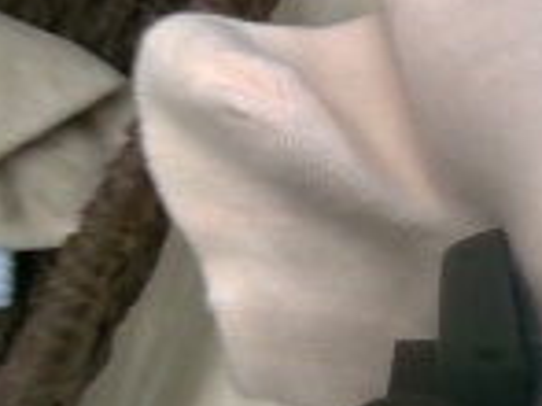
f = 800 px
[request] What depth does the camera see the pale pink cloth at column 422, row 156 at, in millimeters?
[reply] 124 mm.
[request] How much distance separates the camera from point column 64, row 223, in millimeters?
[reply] 227 mm.
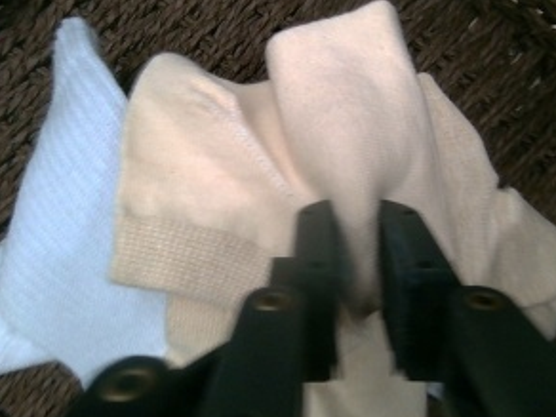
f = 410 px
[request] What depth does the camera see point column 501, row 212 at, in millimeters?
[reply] 128 mm.
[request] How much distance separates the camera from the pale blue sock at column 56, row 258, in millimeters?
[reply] 126 mm.
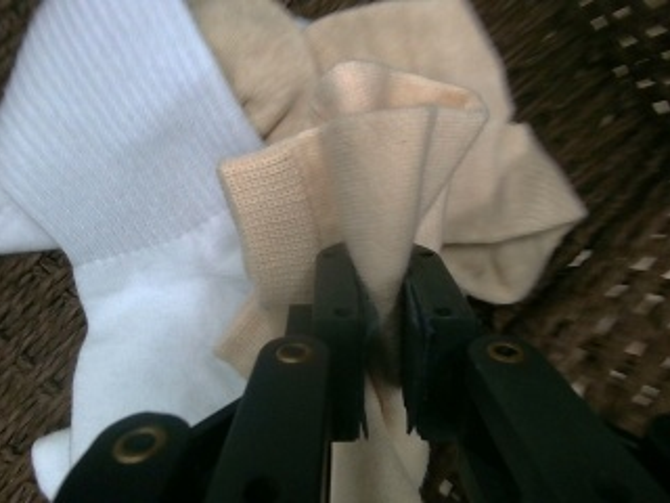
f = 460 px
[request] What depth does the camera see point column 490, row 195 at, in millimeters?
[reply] 153 mm.
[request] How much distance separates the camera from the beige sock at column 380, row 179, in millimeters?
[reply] 90 mm.
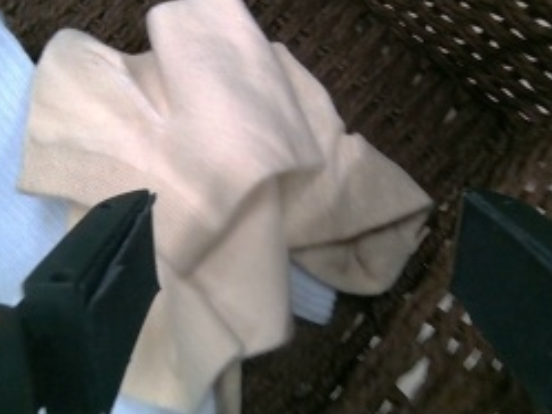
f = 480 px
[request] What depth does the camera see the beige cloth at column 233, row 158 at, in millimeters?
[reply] 151 mm.
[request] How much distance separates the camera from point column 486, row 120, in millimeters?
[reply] 229 mm.
